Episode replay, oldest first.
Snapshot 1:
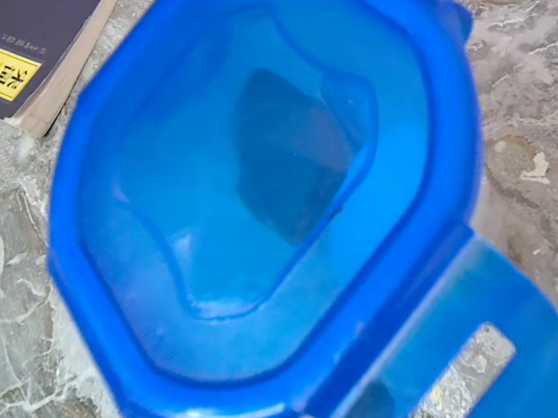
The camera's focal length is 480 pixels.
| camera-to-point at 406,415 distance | 7.1 cm |
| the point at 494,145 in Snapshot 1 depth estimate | 20.3 cm |
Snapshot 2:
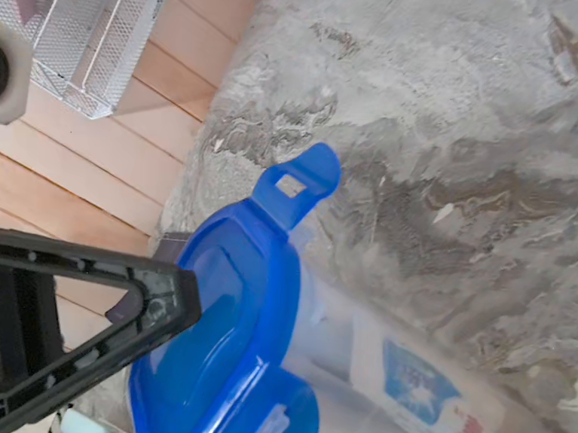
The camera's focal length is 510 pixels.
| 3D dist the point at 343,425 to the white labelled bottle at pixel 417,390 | 3.4 cm |
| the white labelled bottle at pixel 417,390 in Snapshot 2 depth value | 17.5 cm |
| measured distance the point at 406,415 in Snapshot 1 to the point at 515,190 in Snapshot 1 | 15.4 cm |
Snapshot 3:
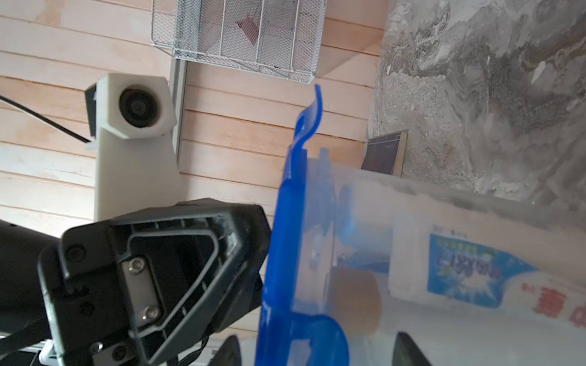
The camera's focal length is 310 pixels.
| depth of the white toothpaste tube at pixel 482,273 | 9.7 cm |
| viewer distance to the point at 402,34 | 46.5 cm |
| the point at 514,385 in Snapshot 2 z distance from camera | 23.7 cm |
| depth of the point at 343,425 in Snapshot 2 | 15.3 cm |
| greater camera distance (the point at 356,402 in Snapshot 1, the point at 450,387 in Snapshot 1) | the point at 450,387 in Snapshot 1 |
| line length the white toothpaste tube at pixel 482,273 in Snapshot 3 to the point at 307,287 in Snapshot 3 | 5.8 cm |
